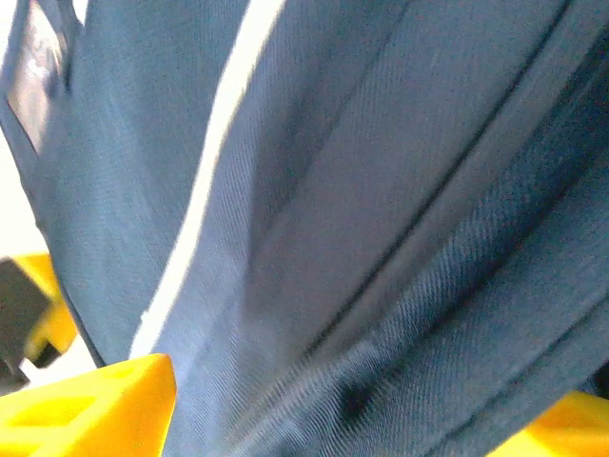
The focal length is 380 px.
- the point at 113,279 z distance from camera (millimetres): 173
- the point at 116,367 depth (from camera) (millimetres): 82
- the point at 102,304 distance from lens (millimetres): 182
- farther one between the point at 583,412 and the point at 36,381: point at 36,381
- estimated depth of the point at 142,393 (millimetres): 78
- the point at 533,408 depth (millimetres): 66
